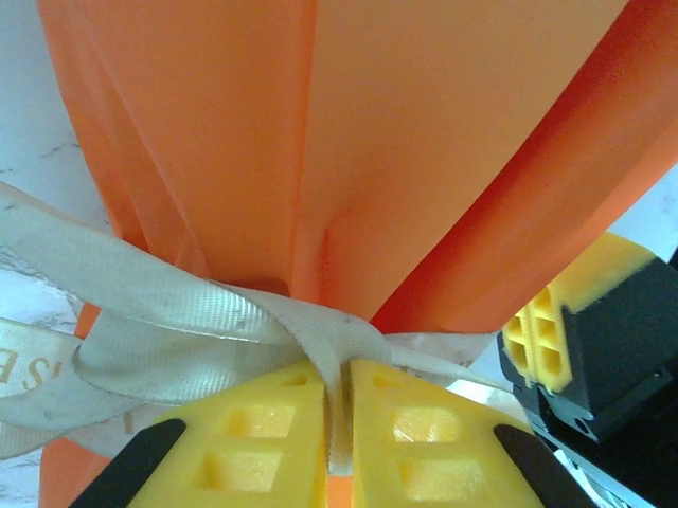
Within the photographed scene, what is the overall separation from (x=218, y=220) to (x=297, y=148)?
22 mm

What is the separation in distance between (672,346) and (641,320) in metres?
0.014

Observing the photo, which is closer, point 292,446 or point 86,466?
point 292,446

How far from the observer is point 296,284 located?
93 mm

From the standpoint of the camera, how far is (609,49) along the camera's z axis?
0.085m

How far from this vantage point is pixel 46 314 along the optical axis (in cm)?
14.5

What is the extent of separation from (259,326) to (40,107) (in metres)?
0.095

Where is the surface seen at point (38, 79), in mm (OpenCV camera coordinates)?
(-84, -48, 115)

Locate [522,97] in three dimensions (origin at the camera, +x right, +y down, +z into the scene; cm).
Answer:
(3.9, -3.3, 8.7)

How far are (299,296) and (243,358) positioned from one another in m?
0.018

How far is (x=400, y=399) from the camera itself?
0.072 meters

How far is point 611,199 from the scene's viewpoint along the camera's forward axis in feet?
0.287

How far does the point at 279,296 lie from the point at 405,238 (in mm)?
31

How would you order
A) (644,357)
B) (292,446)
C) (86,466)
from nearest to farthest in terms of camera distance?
1. (292,446)
2. (86,466)
3. (644,357)

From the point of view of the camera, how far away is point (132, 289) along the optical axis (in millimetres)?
79

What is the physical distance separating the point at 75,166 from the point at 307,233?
0.288ft

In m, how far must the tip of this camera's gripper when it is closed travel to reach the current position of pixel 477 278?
0.041

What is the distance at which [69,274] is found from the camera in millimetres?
76

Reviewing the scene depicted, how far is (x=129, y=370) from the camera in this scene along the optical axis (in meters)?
0.087

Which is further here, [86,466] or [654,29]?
[86,466]

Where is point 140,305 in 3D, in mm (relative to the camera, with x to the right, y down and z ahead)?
(-38, 10, 80)

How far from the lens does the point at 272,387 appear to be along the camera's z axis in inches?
2.99

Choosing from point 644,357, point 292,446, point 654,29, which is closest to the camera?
point 292,446

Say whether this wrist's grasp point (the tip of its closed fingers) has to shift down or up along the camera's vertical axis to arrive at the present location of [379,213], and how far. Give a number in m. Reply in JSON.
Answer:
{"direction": "up", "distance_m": 0.038}

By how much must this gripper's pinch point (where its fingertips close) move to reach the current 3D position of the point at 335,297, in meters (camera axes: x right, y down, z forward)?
(-0.002, -0.019, 0.003)

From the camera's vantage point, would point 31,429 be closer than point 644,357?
Yes

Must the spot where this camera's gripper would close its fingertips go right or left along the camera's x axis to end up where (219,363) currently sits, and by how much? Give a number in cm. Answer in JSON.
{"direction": "left", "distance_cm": 2.6}
